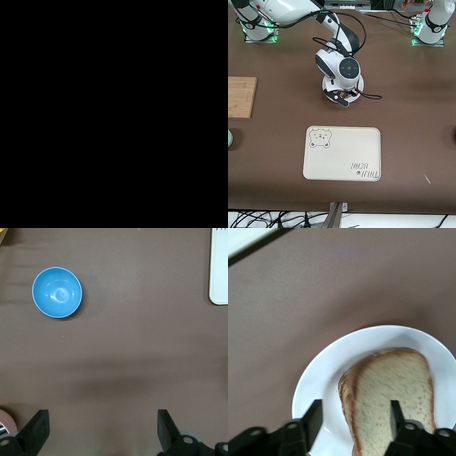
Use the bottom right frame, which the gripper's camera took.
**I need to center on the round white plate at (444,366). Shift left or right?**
Easy: right.

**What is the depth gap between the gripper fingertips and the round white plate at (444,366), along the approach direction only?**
3.0 in forward.

